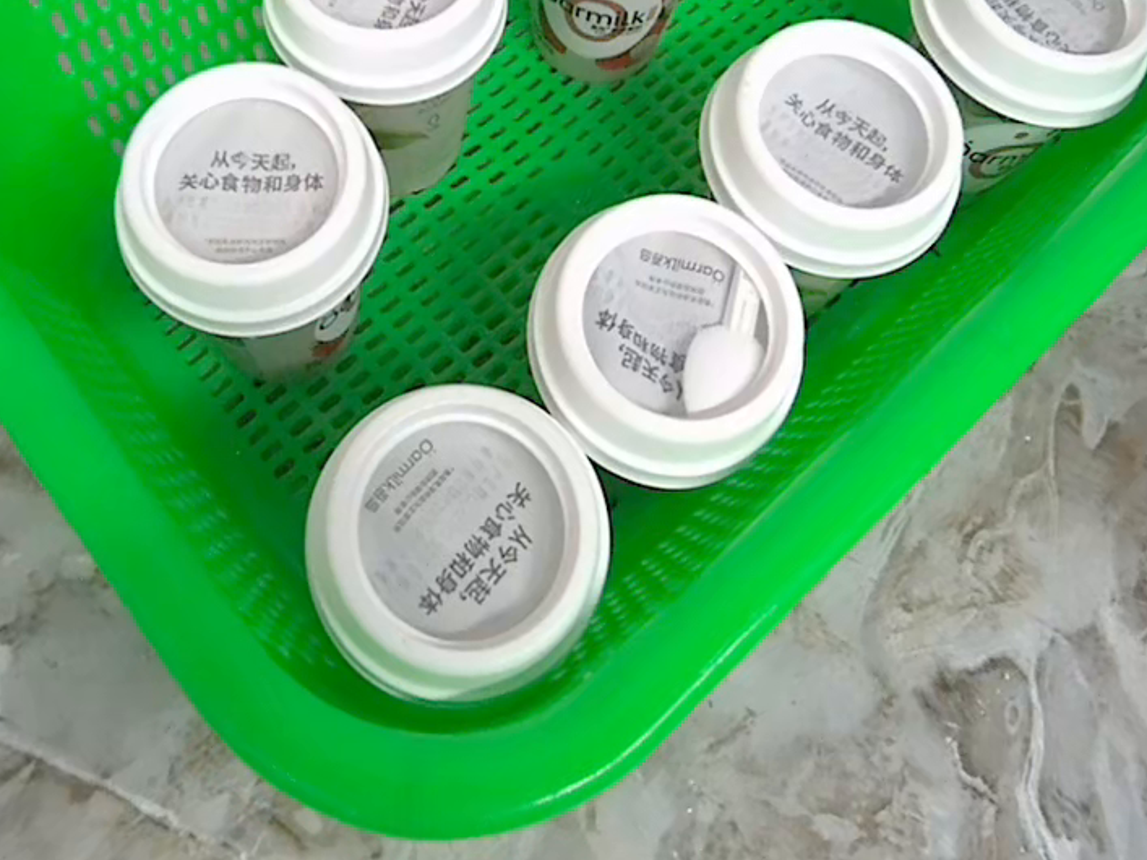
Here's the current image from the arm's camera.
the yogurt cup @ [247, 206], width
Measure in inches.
2.8in
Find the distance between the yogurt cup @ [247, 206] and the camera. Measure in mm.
289mm
